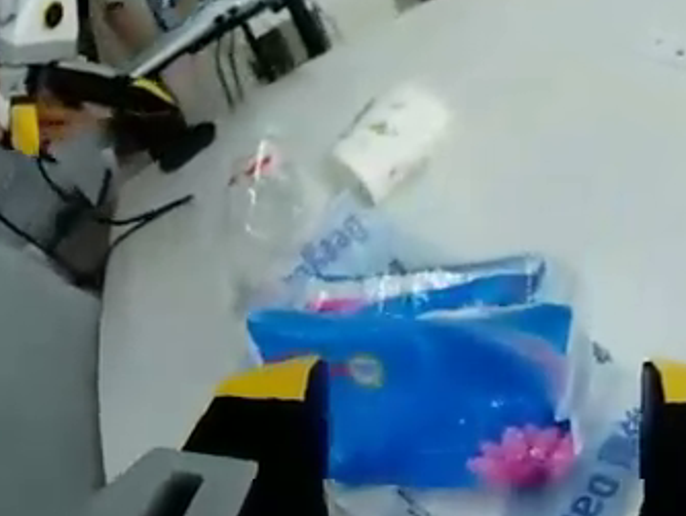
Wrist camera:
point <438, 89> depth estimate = 16.0 inches
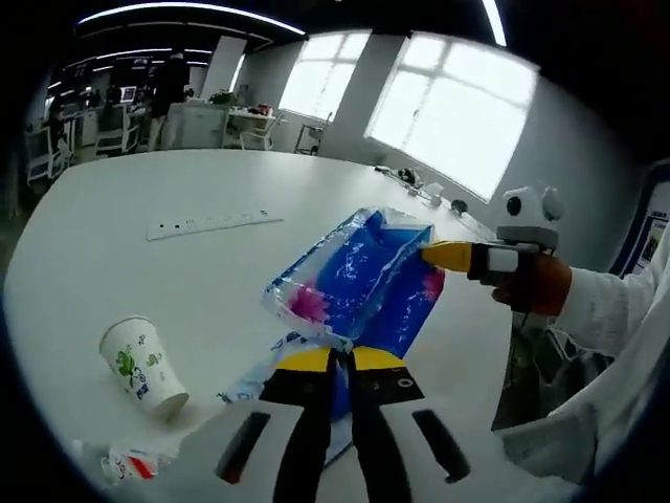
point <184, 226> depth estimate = 13.1 inches
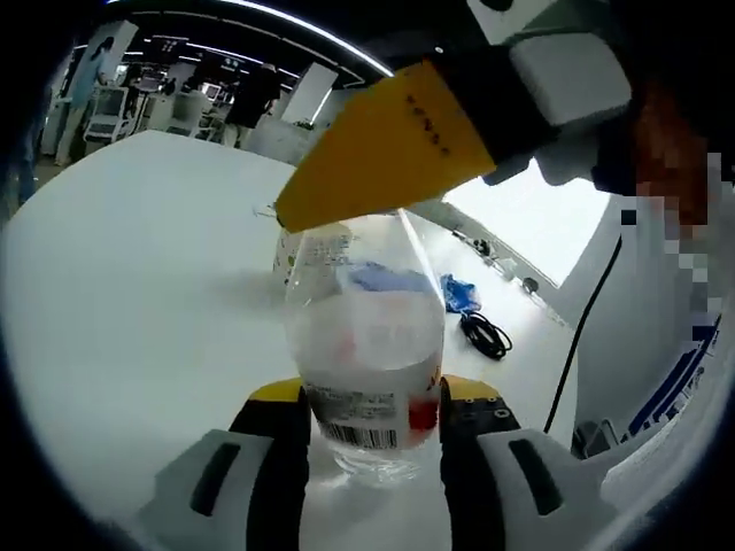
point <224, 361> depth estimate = 5.4 inches
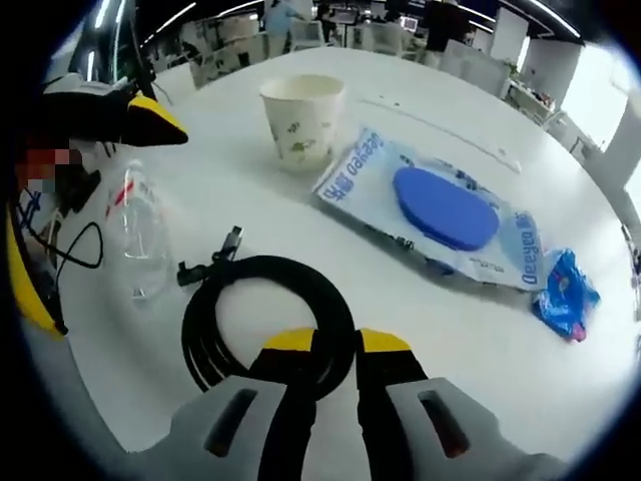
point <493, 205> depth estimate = 6.7 inches
